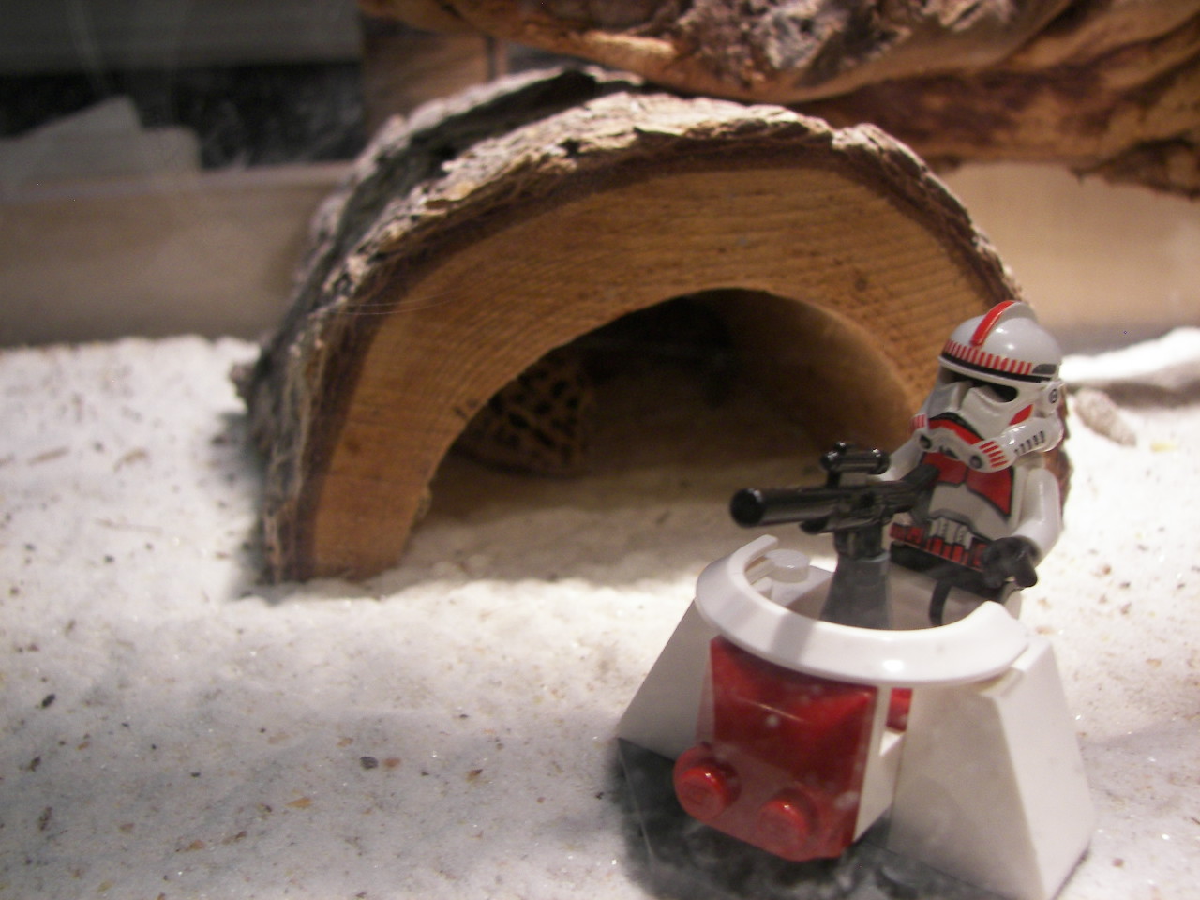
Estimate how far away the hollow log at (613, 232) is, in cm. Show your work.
Endpoints: (238, 390), (968, 212)
Actual span ≈ 13.3 cm
Apparent span = √((968 − 238)² + (390 − 212)²) = 751 px
Focal length ≈ 1250 px
Depth = focal length × actual span ÷ apparent span = 1250 × 13.3 ÷ 751 = 22.1 cm
